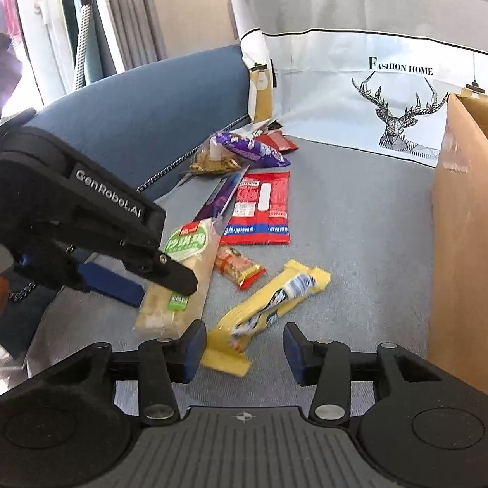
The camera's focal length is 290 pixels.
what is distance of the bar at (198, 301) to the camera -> 8.0 inches
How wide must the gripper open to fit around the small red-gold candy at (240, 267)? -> 0.9 inches
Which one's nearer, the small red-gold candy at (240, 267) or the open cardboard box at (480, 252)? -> the open cardboard box
